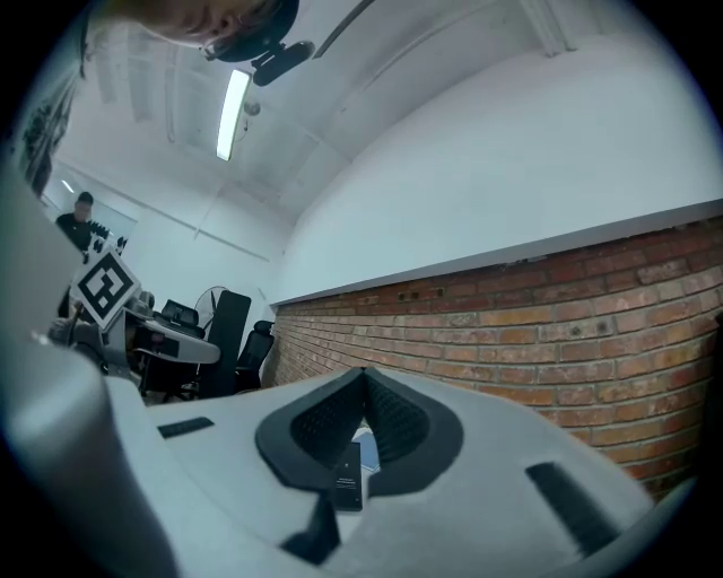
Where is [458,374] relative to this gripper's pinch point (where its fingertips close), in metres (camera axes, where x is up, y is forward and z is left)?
(-0.245, 0.381, -0.325)

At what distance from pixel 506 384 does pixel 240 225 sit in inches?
136.53

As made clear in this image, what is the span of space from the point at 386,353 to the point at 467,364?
35.4cm

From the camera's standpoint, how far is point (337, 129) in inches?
56.70

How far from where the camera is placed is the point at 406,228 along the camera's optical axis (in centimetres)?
72.7

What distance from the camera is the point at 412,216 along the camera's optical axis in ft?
2.359

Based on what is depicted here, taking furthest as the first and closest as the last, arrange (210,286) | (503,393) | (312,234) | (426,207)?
1. (210,286)
2. (312,234)
3. (426,207)
4. (503,393)

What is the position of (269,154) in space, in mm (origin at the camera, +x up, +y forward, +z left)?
(1793, 1806, 1274)

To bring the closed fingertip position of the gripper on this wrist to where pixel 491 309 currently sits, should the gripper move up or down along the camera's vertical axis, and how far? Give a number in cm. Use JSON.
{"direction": "down", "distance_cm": 2.8}

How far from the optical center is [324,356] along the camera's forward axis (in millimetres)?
1097

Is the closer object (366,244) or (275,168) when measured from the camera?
(366,244)

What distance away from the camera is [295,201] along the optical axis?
2.637 metres

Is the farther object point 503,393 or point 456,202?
point 456,202

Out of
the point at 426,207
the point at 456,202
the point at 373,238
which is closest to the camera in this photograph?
the point at 456,202

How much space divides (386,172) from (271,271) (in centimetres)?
241.1

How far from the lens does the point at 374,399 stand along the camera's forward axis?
0.313 ft

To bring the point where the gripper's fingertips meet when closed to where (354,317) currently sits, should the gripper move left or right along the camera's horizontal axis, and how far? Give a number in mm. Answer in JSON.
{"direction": "left", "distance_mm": 46}

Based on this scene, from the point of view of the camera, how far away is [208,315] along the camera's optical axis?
5.677 ft

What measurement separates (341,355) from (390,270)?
23.49 inches

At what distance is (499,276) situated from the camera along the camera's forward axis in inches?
19.29

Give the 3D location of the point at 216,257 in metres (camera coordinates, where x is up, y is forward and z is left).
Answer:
(0.419, 2.113, 2.239)

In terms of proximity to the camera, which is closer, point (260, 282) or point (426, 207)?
point (426, 207)

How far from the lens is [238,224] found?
7.880 ft

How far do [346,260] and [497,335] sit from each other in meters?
0.856

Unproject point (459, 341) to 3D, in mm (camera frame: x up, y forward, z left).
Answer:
(-195, 528, -334)

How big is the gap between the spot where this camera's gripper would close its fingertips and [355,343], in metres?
0.858

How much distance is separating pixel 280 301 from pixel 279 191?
1.885m
